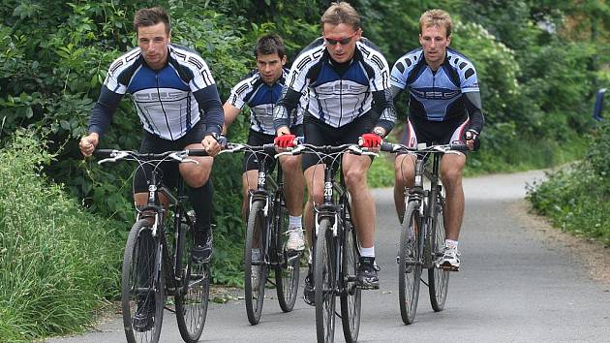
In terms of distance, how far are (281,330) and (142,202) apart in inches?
83.2

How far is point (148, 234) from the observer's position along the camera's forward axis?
15.9 metres

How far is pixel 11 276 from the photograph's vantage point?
17.2 metres

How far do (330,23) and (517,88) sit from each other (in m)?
58.3

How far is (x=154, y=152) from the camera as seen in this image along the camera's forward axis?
1772cm

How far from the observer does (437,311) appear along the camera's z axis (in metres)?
21.0

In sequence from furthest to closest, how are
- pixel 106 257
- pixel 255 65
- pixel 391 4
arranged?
pixel 391 4
pixel 255 65
pixel 106 257

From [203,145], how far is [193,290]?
1.76 metres

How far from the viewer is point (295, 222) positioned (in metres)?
20.7

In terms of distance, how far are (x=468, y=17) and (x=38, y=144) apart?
52231 millimetres

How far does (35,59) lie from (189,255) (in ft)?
18.0

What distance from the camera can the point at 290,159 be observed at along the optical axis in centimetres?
2034

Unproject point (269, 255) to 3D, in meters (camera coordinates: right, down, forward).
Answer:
(-0.26, 0.61, 20.27)

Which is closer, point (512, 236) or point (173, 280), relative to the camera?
point (173, 280)

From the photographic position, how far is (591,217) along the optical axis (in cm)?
3500

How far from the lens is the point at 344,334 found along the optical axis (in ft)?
56.3

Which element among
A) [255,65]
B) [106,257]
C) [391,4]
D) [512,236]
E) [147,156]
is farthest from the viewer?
[391,4]

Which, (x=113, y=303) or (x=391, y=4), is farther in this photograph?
(x=391, y=4)

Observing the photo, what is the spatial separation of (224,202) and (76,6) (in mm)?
3457

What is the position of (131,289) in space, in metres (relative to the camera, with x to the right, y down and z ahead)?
(-0.96, 0.65, 15.41)

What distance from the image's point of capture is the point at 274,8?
93.5 feet

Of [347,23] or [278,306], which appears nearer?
[347,23]

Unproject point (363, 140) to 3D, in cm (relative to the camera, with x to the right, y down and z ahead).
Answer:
(35, -19, 1694)
